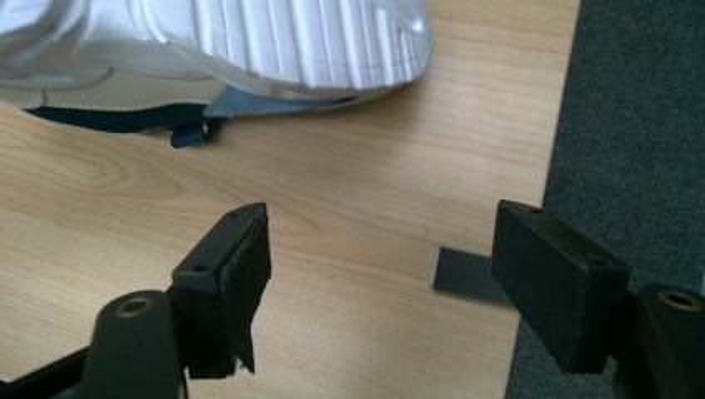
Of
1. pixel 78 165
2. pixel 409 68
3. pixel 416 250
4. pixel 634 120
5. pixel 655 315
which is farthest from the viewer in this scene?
pixel 634 120

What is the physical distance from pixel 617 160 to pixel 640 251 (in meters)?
0.201

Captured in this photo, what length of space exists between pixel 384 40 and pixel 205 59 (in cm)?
7.2

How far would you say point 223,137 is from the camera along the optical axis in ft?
0.658

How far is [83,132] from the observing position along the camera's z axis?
0.212m

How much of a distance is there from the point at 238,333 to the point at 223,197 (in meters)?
0.130

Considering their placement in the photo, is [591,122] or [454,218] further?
[591,122]

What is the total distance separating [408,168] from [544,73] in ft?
0.285

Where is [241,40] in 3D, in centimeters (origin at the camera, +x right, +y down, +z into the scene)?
(-3.8, -5.5, 12.5)

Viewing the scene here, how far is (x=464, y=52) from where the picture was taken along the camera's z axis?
194 mm

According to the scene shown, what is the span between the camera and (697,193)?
0.756 metres

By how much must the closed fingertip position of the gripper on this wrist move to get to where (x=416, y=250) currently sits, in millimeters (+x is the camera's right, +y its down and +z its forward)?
(23, 18, 63)

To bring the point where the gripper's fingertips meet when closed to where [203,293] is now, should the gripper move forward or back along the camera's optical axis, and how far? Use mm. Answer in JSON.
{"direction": "back", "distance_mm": 46}

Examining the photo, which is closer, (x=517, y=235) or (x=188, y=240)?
(x=517, y=235)

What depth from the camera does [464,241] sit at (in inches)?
6.84

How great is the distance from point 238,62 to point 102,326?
0.094 meters

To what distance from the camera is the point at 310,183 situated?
7.45 inches

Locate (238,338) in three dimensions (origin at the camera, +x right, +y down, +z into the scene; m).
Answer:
(-0.023, 0.029, 0.074)

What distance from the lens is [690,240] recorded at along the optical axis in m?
0.741

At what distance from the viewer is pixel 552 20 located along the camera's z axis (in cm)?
19.2

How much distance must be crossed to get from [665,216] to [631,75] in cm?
32.9

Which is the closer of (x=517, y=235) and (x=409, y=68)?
(x=517, y=235)

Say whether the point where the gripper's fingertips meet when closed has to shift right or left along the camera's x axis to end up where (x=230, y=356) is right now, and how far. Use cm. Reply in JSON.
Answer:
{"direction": "left", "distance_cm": 3.3}

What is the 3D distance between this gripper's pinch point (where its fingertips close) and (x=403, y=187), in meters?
0.074

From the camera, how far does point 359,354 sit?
0.553ft

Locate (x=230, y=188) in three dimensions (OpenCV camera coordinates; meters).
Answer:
(-0.065, -0.006, 0.194)

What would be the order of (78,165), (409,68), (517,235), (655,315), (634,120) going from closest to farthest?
(655,315) → (517,235) → (409,68) → (78,165) → (634,120)
